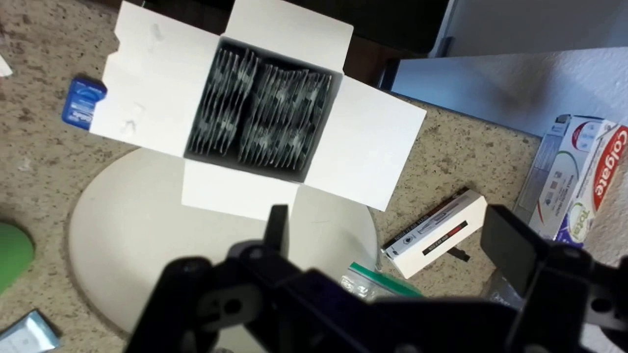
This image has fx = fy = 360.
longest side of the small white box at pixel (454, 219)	6in
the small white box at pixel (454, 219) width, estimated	2in
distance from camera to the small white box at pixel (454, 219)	20in
